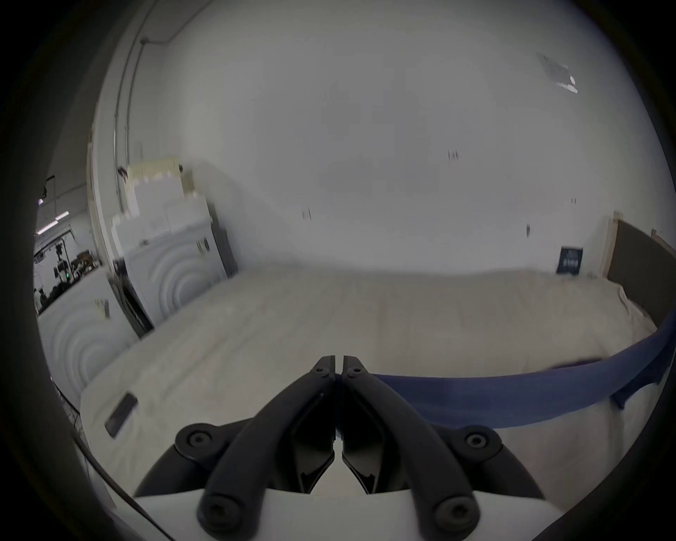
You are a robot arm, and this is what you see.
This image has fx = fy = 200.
- Given the point at x=384, y=313 and the point at x=344, y=347, return the one farther from the camera.
- the point at x=384, y=313
- please estimate depth for the point at x=414, y=356
- about 381 millimeters
- Which of the point at x=299, y=256 and the point at x=363, y=278 is at the greater distance from the camera?
- the point at x=299, y=256
- The point at x=452, y=230 vs the point at x=488, y=292, which is nearer the lens?
- the point at x=488, y=292
